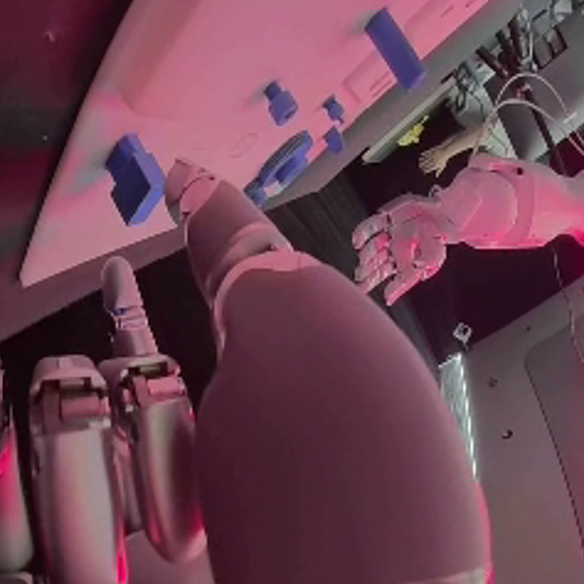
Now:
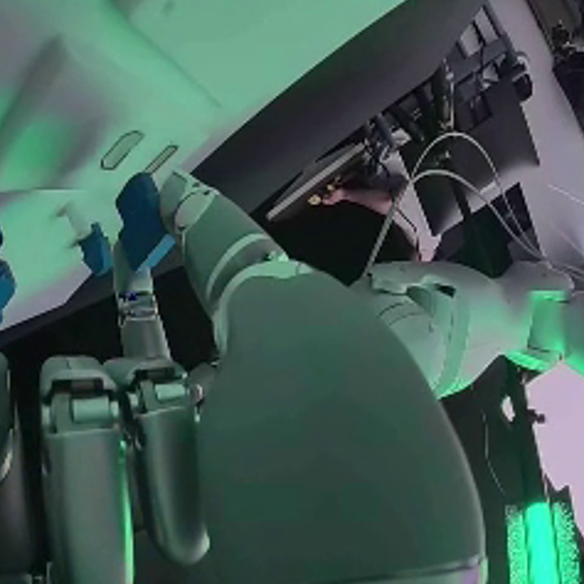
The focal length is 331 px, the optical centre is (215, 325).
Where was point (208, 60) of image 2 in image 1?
[418, 44]
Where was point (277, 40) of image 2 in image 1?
[438, 33]
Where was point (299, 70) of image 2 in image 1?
[439, 42]
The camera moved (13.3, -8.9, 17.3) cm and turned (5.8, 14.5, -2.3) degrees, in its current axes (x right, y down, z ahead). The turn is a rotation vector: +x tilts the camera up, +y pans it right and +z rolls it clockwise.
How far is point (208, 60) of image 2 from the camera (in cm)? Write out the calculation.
Same point in image 1: (418, 44)
Lens distortion: too large to triangulate
Depth: about 11.9 cm
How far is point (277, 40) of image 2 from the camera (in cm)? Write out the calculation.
Same point in image 1: (438, 33)
Lens distortion: too large to triangulate
Depth: about 13.4 cm
